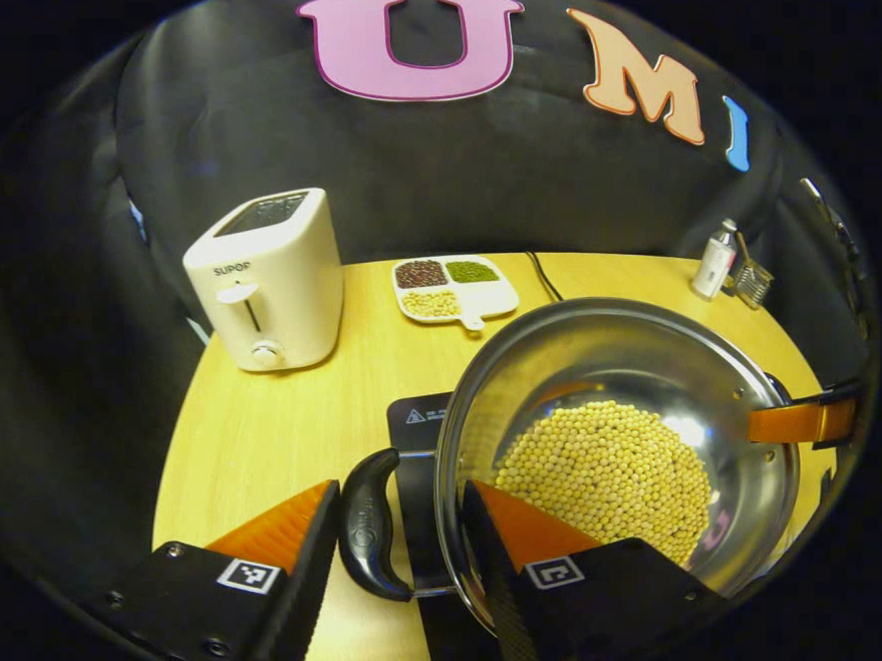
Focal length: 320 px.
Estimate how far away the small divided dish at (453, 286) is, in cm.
43.4
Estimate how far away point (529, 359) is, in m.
0.185
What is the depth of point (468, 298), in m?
0.401
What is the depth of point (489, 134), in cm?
34.1
